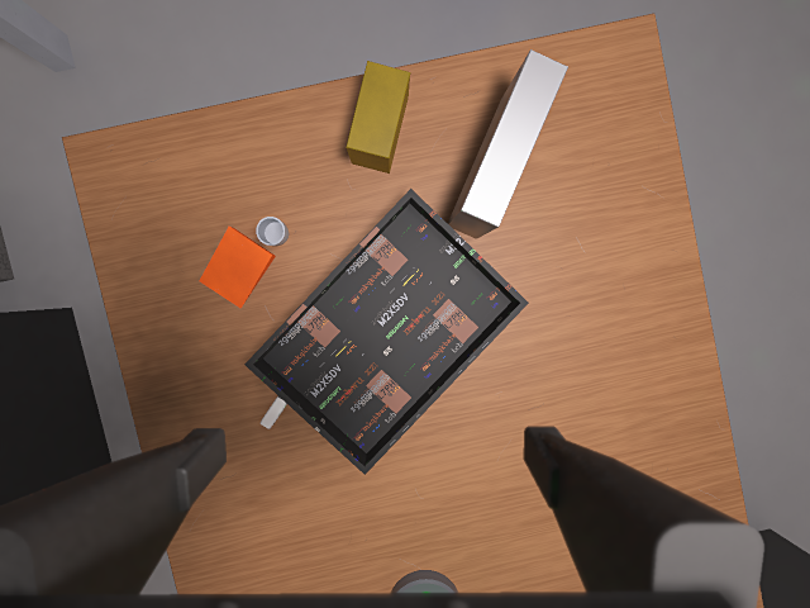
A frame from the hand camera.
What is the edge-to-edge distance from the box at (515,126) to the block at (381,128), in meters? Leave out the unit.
0.086
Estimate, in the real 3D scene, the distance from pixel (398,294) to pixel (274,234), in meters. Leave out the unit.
0.160
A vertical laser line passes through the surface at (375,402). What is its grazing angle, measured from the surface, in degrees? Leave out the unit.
90
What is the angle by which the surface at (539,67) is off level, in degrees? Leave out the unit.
0
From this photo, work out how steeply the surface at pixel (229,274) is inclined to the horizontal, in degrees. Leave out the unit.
12
